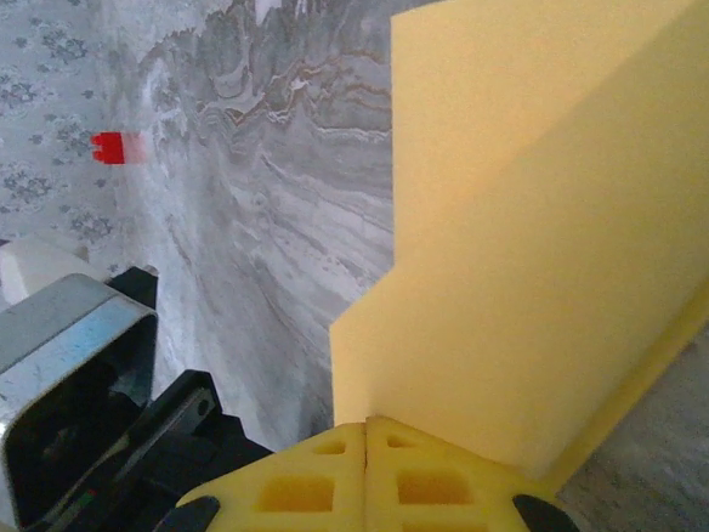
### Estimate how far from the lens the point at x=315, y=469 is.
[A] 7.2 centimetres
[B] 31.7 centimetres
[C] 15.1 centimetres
[A] 7.2 centimetres

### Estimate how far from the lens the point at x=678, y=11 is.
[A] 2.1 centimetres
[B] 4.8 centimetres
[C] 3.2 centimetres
[B] 4.8 centimetres

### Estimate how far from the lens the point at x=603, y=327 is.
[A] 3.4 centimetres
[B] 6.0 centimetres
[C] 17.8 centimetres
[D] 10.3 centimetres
[B] 6.0 centimetres

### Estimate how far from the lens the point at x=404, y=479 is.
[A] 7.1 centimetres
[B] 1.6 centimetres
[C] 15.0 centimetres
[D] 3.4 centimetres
[A] 7.1 centimetres

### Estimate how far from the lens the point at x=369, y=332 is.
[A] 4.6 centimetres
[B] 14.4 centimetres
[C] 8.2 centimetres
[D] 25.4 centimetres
[C] 8.2 centimetres

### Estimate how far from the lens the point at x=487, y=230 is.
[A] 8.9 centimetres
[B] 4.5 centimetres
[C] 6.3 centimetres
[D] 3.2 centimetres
[C] 6.3 centimetres

